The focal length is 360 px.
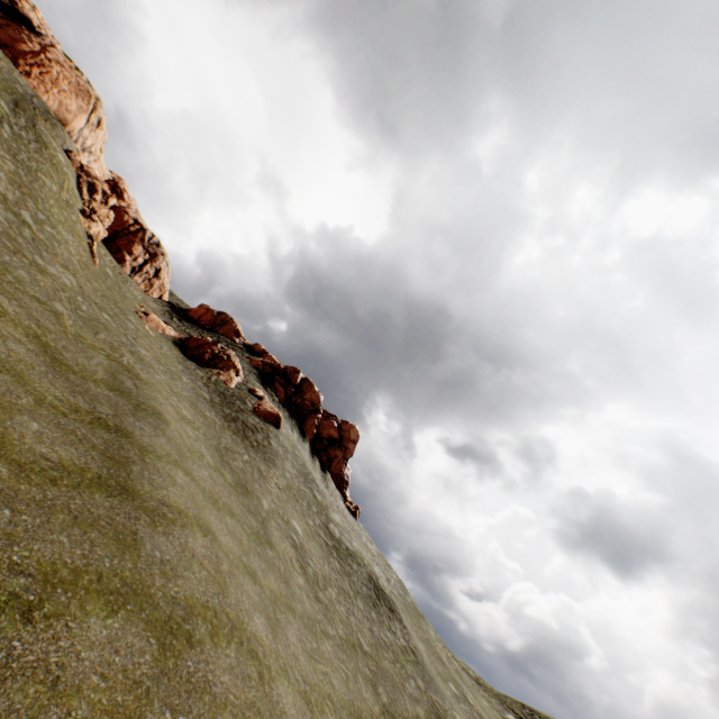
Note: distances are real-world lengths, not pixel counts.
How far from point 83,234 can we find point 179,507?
24275 mm

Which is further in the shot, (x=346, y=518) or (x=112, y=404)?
(x=346, y=518)

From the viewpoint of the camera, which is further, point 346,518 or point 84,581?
point 346,518

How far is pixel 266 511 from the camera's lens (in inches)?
752

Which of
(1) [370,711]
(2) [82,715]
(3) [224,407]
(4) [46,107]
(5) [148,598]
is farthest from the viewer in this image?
(4) [46,107]

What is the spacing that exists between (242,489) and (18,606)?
13707mm

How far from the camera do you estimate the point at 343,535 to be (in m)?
27.4

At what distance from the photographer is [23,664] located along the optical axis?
463 centimetres

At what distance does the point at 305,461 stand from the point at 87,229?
972 inches

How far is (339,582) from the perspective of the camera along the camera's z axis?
2155 cm

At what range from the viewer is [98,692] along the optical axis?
5.05m

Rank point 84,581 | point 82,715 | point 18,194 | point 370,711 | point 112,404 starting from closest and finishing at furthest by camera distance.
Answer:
point 82,715 → point 84,581 → point 112,404 → point 370,711 → point 18,194

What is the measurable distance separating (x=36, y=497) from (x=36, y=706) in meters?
3.68

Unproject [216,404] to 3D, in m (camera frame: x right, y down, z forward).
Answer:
(-10.32, 3.28, 25.91)

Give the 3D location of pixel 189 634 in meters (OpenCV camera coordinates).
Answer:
(-3.38, 5.45, 7.13)

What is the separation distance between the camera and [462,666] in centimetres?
4544

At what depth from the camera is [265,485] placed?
2188 cm

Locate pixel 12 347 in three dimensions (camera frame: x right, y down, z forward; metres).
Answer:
(-9.96, -0.34, 10.33)

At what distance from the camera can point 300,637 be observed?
42.4ft

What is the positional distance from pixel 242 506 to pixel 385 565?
29064 mm

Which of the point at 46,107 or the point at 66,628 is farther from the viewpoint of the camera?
the point at 46,107

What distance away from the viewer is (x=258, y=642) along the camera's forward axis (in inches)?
363

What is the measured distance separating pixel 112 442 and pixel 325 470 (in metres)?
36.4
